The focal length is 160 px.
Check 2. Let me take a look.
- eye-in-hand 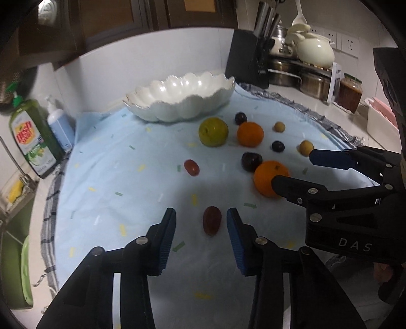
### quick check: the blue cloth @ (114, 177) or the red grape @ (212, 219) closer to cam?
red grape

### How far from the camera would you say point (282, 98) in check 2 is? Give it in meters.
0.402

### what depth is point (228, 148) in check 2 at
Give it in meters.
0.249

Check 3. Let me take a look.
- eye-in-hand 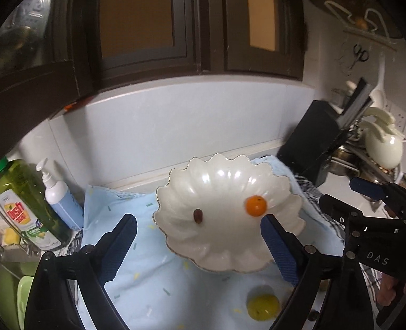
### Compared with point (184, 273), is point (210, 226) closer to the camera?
No

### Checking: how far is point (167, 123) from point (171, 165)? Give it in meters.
0.110

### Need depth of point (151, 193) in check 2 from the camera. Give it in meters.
0.200

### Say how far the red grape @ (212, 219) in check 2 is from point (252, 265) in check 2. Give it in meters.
0.094

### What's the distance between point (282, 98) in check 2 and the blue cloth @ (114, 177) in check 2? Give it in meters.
0.495

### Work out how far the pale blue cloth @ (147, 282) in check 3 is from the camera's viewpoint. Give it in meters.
0.215

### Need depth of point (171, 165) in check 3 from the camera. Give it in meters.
0.391

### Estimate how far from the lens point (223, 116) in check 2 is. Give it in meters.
0.327

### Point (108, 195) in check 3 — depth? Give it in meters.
0.330

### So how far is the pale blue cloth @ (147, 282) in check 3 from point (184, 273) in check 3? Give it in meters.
0.066

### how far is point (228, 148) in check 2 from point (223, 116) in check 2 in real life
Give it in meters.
0.116

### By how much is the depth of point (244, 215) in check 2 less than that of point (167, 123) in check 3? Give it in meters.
0.162

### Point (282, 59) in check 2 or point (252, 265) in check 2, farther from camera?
point (282, 59) in check 2

